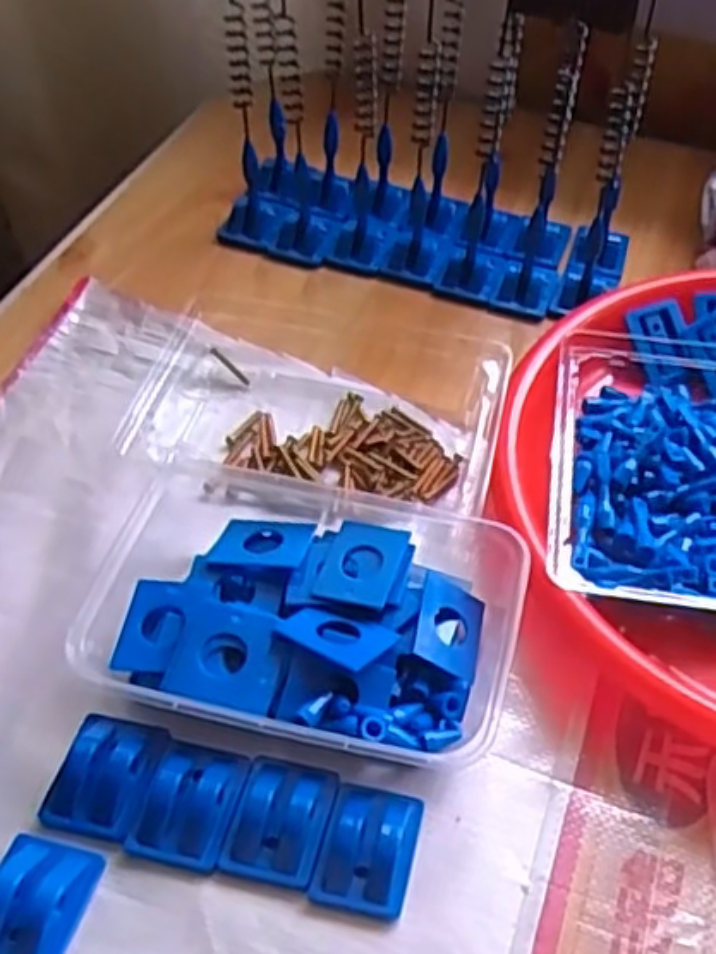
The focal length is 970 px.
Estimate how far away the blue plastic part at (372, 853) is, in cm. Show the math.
Edges: (382, 790), (352, 913)
True span ≈ 4.6 cm
Span in pixels = sqrt((382 - 352)^2 + (913 - 790)^2) = 127 px
Distance = focal length * true span / span in pixels = 970 * 4.6 / 127 = 35.1 cm
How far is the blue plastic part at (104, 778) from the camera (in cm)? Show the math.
Edges: (129, 721), (79, 835)
True span ≈ 4.6 cm
Span in pixels = sqrt((129 - 79)^2 + (835 - 721)^2) = 124 px
Distance = focal length * true span / span in pixels = 970 * 4.6 / 124 = 36.0 cm
